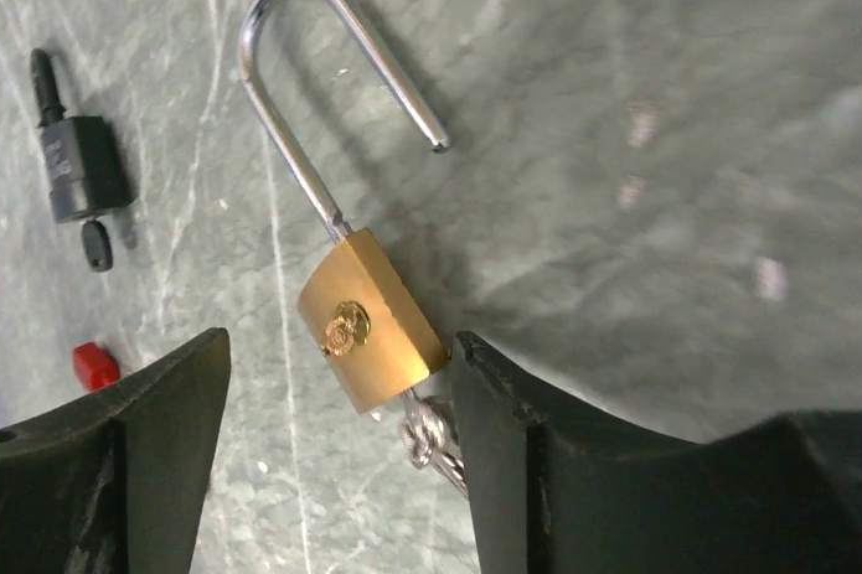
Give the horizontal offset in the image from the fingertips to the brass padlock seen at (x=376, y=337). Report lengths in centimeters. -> right: 1.0
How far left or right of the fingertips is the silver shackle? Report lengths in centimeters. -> right: 1.6
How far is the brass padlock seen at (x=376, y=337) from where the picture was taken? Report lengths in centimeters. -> 15.6
